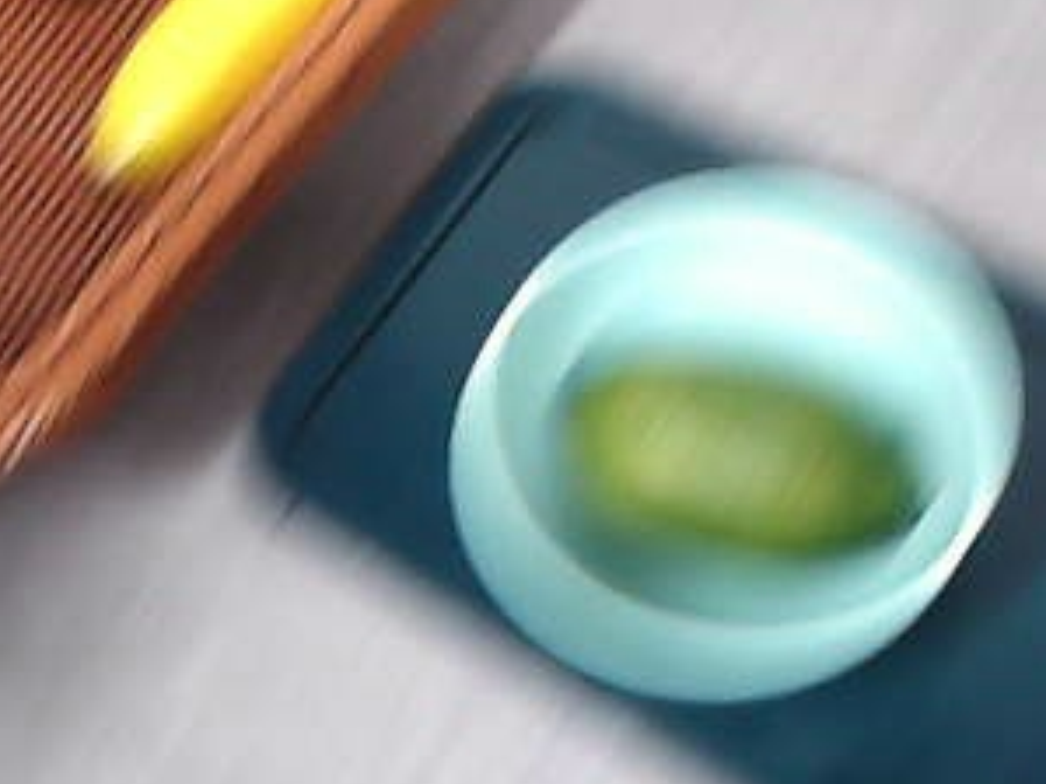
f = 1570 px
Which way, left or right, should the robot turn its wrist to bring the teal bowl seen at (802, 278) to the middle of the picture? right
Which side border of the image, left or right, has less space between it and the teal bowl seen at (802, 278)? right
